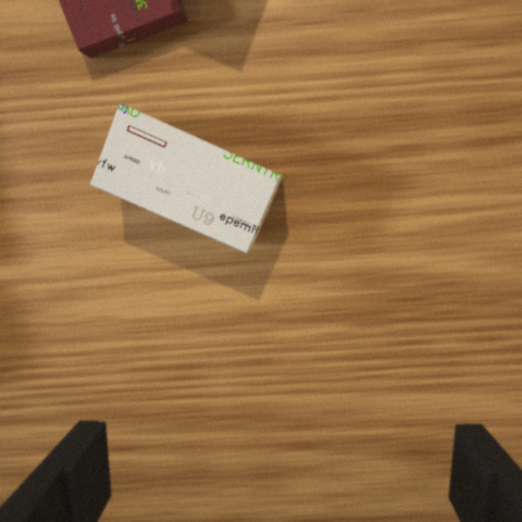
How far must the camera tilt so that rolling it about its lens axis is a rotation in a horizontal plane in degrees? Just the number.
10
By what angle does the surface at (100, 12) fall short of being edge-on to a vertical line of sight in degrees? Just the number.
90
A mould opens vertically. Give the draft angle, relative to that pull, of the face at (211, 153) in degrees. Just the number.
90
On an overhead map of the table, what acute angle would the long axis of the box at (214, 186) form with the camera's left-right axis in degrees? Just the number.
23
